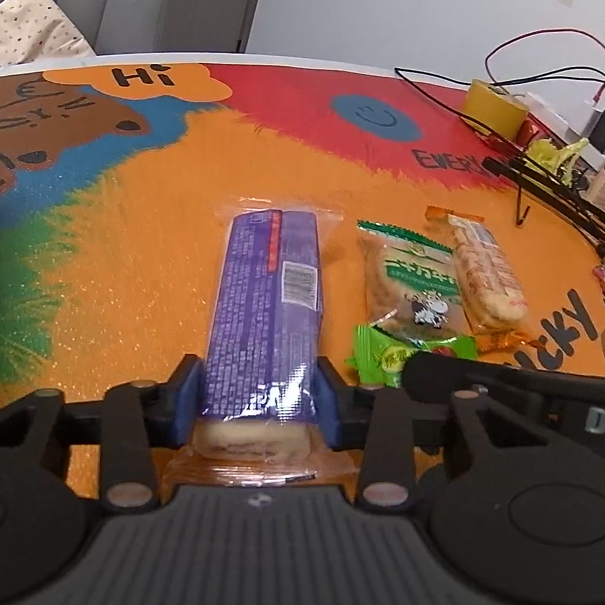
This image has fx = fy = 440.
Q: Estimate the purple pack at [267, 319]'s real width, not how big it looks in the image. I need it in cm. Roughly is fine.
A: 4
